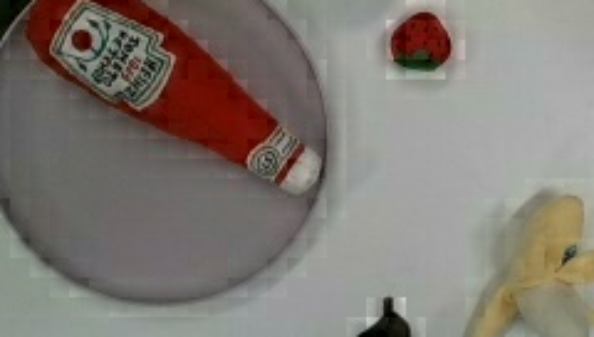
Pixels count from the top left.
- Point to a banana. (Use skip if it's out of view.)
- (543, 276)
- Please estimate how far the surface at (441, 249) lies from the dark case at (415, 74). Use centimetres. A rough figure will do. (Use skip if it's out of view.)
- skip
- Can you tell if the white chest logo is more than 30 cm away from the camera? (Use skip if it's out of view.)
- skip
